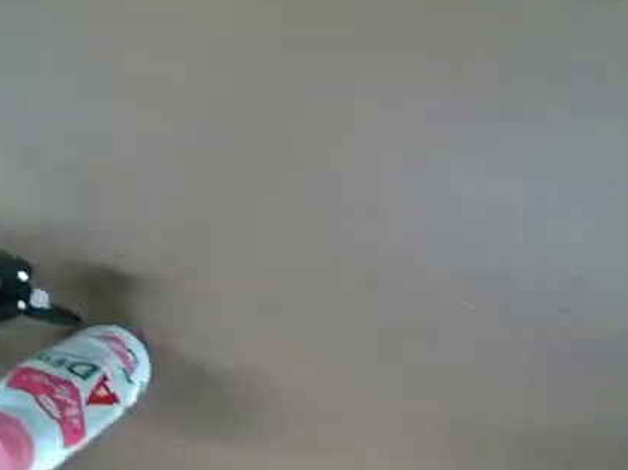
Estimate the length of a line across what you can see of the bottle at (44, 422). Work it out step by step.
Real size ≈ 5.4 cm
Edge pixels: (9, 376), (69, 456)
Apparent size = √((69 - 9)² + (456 - 376)²) = 100 px
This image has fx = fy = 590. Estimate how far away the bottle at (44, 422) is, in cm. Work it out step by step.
Distance from the camera = focal length · real size / apparent size = 590 · 5.4 / 100 = 31.9 cm
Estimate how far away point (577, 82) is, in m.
0.427
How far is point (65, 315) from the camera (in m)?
0.408
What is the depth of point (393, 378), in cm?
45.6
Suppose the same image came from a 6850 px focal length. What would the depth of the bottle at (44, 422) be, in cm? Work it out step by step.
Distance from the camera = focal length · real size / apparent size = 6850 · 5.4 / 100 = 369.9 cm
